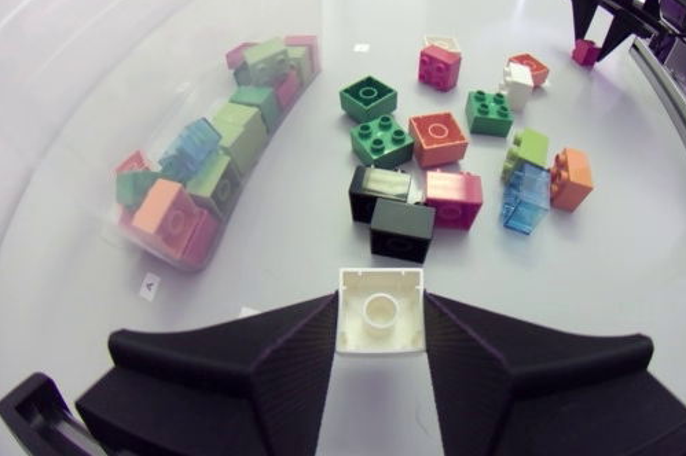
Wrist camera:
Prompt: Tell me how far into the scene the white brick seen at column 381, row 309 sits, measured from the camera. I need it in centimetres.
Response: 11.4 centimetres.

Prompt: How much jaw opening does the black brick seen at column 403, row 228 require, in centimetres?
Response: 3.0 centimetres.

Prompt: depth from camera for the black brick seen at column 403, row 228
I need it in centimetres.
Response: 15.3 centimetres.

